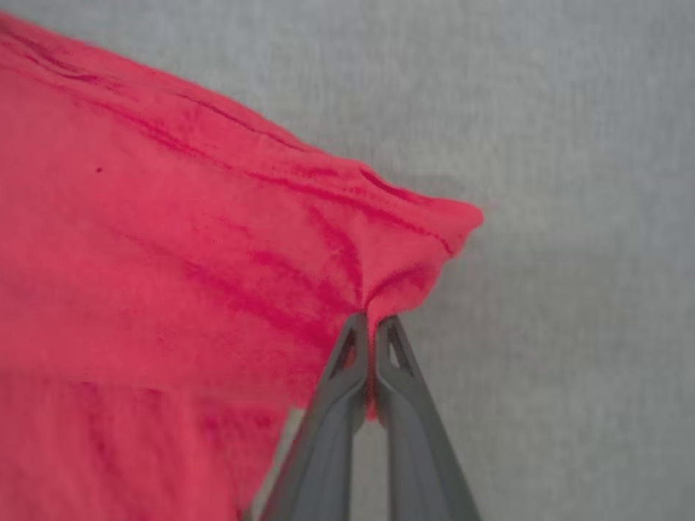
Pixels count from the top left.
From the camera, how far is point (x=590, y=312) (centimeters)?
That's 13.5 cm.
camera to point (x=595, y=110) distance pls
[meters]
0.143 m, roughly.
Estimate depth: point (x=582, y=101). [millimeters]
Depth: 143 mm.
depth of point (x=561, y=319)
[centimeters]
Maybe 13.4 cm.
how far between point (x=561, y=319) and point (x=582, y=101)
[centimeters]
I get 8.8 cm.
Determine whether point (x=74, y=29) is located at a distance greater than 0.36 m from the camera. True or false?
False.
